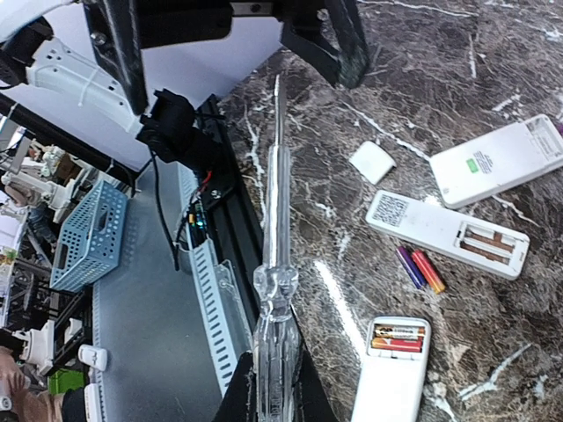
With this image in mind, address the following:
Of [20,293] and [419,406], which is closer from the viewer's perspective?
[419,406]

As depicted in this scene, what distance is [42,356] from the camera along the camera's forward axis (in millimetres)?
624

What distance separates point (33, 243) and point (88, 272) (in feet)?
9.636

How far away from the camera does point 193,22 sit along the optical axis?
0.128m

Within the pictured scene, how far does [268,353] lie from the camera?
81 millimetres

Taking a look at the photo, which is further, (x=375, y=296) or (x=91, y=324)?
(x=91, y=324)

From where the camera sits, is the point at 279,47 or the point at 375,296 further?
the point at 279,47

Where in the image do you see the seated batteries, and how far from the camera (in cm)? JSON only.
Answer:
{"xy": [398, 338], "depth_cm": 21.7}

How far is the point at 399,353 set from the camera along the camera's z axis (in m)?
0.209

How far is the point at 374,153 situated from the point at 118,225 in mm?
566

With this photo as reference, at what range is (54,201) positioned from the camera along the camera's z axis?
40.32 inches

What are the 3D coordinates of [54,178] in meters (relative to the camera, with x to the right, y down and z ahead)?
(-0.929, -0.143, 1.041)

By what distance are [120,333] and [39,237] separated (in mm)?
3161

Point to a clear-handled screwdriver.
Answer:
(274, 265)

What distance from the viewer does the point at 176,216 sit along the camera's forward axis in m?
0.510

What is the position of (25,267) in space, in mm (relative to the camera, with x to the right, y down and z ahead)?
(-2435, 549, 2228)

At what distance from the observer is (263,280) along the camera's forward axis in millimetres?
89

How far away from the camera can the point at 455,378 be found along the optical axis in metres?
0.184

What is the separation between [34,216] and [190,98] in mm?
3066
